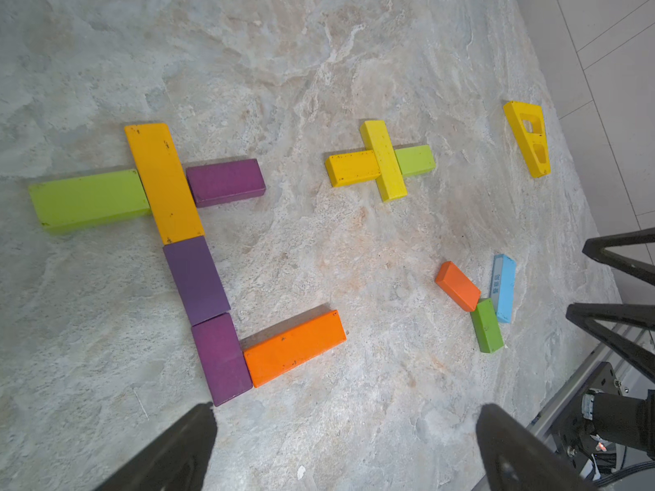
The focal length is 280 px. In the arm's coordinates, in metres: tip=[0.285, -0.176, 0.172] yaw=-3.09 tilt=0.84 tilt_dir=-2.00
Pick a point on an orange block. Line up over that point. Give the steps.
Orange block: at (289, 349)
Where the gripper would land: (264, 367)
Gap right in the image ≈ 0.020 m
Gap up in the image ≈ 0.012 m
Image right, in the arm's axes = (cos(yaw), sin(yaw)) = (cos(-3.09), sin(-3.09)) = (-0.999, -0.052)
Image up, in the arm's axes = (-sin(yaw), cos(yaw)) = (0.052, -0.999)
Move = gap right * image right + gap up * image up = 0.020 * (-0.999, -0.052) + 0.012 * (0.052, -0.999) = (-0.019, -0.013) m
New position = tip + move = (0.285, -0.176) + (-0.019, -0.013) = (0.266, -0.189) m
Distance to move = sqrt((-0.019)^2 + (-0.013)^2) = 0.023 m
Lined up before moving (within 0.02 m)? 0.023 >= 0.02, so no
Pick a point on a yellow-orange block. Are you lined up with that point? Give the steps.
Yellow-orange block: at (157, 160)
Where the gripper would land: (264, 367)
Gap right in the image ≈ -0.091 m
Gap up in the image ≈ 0.143 m
Image right, in the arm's axes = (cos(yaw), sin(yaw)) = (cos(-3.09), sin(-3.09)) = (-0.999, -0.052)
Image up, in the arm's axes = (-sin(yaw), cos(yaw)) = (0.052, -0.999)
Move = gap right * image right + gap up * image up = -0.091 * (-0.999, -0.052) + 0.143 * (0.052, -0.999) = (0.098, -0.138) m
New position = tip + move = (0.285, -0.176) + (0.098, -0.138) = (0.383, -0.314) m
Distance to move = sqrt(0.098^2 + (-0.138)^2) = 0.169 m
Lined up (within 0.02 m)? 0.169 >= 0.02, so no
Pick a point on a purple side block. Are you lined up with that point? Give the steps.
Purple side block: at (225, 181)
Where the gripper would land: (264, 367)
Gap right in the image ≈ -0.043 m
Gap up in the image ≈ 0.138 m
Image right, in the arm's axes = (cos(yaw), sin(yaw)) = (cos(-3.09), sin(-3.09)) = (-0.999, -0.052)
Image up, in the arm's axes = (-sin(yaw), cos(yaw)) = (0.052, -0.999)
Move = gap right * image right + gap up * image up = -0.043 * (-0.999, -0.052) + 0.138 * (0.052, -0.999) = (0.050, -0.136) m
New position = tip + move = (0.285, -0.176) + (0.050, -0.136) = (0.335, -0.312) m
Distance to move = sqrt(0.050^2 + (-0.136)^2) = 0.145 m
Lined up (within 0.02 m)? 0.145 >= 0.02, so no
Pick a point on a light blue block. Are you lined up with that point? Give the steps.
Light blue block: at (502, 282)
Where the gripper would land: (264, 367)
Gap right in the image ≈ 0.309 m
Gap up in the image ≈ 0.085 m
Image right, in the arm's axes = (cos(yaw), sin(yaw)) = (cos(-3.09), sin(-3.09)) = (-0.999, -0.052)
Image up, in the arm's axes = (-sin(yaw), cos(yaw)) = (0.052, -0.999)
Move = gap right * image right + gap up * image up = 0.309 * (-0.999, -0.052) + 0.085 * (0.052, -0.999) = (-0.304, -0.101) m
New position = tip + move = (0.285, -0.176) + (-0.304, -0.101) = (-0.019, -0.277) m
Distance to move = sqrt((-0.304)^2 + (-0.101)^2) = 0.320 m
Lined up (within 0.02 m)? 0.320 >= 0.02, so no
